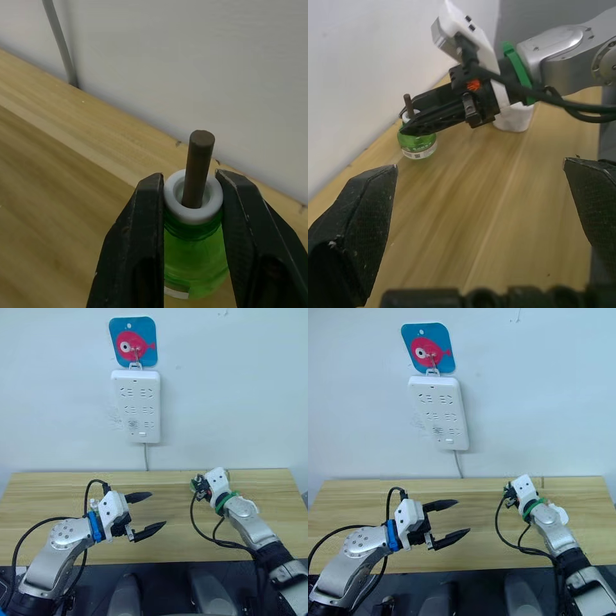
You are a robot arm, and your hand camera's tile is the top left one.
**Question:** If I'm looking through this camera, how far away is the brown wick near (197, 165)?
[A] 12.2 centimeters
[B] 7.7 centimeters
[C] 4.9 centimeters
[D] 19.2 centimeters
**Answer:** B

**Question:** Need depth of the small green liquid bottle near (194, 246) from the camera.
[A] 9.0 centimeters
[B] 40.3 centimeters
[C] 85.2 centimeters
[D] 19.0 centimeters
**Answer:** A

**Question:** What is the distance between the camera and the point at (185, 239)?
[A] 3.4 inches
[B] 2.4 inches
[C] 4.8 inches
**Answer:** A

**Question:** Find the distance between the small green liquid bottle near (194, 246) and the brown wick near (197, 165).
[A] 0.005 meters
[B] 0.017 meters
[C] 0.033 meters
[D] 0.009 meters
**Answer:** C

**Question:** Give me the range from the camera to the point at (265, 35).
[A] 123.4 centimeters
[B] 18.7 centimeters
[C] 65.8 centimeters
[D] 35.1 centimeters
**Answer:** B

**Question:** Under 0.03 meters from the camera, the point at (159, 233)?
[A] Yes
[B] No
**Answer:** B

